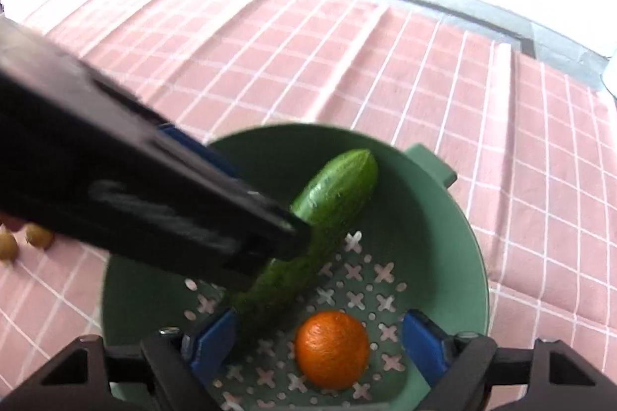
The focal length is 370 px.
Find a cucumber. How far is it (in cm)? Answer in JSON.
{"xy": [325, 210], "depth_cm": 19.7}
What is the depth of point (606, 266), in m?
0.256
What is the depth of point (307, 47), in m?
0.371
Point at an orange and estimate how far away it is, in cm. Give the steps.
Position in the image: (332, 348)
Edges: (294, 350), (369, 350)
Span in the image = 369 - 294 = 75 px
Real span: about 4.0 cm
Distance = focal length * real span / span in the image = 370 * 4.0 / 75 = 19.7 cm
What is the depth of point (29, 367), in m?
0.205
